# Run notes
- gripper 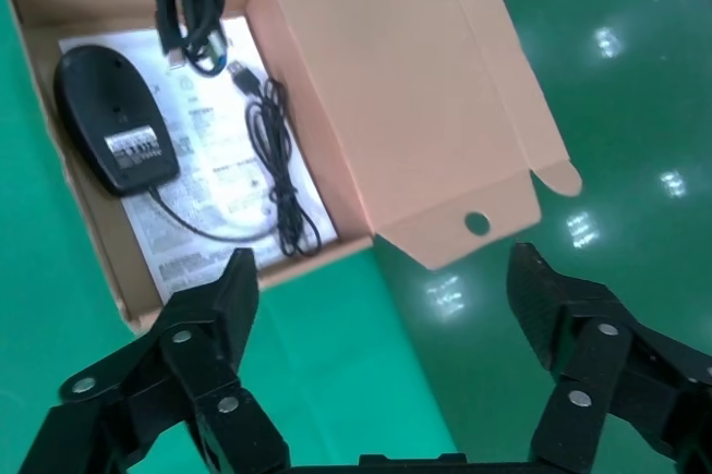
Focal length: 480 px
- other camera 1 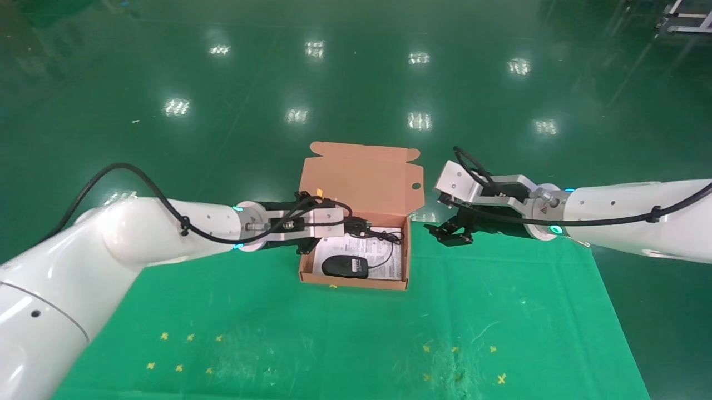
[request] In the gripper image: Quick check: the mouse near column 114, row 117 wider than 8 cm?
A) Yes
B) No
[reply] B
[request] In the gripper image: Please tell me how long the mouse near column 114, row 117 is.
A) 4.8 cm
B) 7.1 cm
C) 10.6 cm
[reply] C
